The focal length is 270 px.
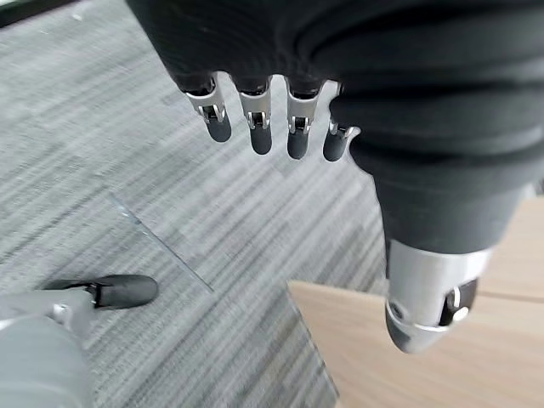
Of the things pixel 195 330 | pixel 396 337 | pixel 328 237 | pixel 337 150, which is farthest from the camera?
pixel 328 237

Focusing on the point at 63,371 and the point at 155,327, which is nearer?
the point at 63,371

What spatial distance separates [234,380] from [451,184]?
68.5cm

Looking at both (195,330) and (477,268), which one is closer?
(477,268)

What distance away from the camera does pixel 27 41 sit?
0.479m

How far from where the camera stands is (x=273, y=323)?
670mm

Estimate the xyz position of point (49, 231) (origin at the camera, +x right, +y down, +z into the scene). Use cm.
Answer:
(-40.3, 2.4, 46.8)

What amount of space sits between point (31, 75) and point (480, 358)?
825 mm

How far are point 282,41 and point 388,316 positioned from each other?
3.43 inches

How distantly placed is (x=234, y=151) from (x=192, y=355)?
474 mm

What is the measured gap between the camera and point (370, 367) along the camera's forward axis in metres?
0.524

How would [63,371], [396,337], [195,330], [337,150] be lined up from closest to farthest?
[396,337] → [337,150] → [63,371] → [195,330]

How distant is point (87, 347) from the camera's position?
48.1 centimetres

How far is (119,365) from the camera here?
1.649 ft

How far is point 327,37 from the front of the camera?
0.180 feet

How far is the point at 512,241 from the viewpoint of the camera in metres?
0.768

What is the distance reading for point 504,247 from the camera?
77.0 cm

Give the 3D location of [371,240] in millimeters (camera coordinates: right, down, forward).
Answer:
(302, 74, 874)

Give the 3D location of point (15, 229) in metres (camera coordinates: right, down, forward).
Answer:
(-0.443, 0.020, 0.445)

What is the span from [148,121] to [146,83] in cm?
8.4

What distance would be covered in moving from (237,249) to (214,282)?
0.092m

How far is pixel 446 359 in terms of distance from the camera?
36.0 centimetres
